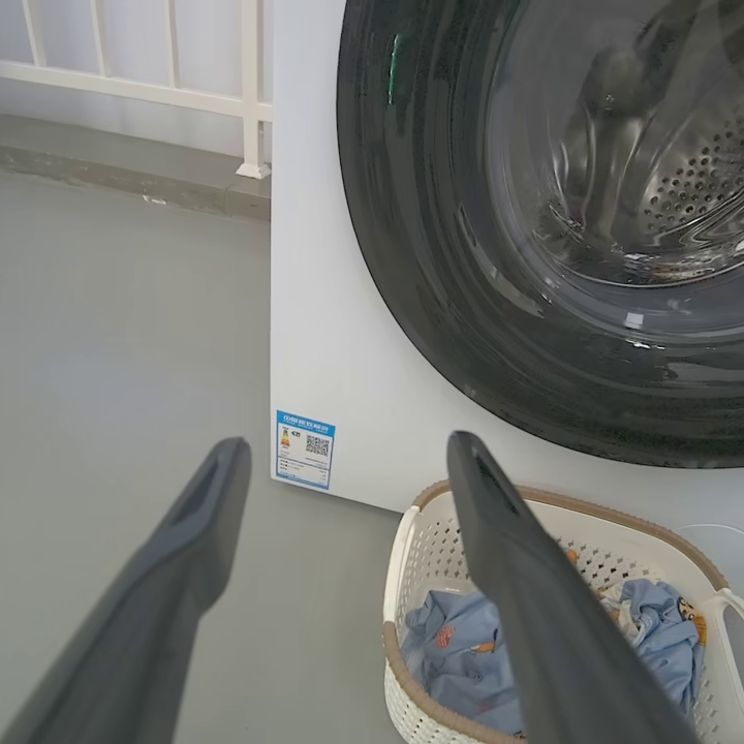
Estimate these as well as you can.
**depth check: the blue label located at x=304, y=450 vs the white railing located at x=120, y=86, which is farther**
The white railing.

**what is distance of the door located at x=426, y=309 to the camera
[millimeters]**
378mm.

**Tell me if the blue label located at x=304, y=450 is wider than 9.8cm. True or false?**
False.

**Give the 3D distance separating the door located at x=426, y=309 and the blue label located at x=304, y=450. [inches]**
9in.

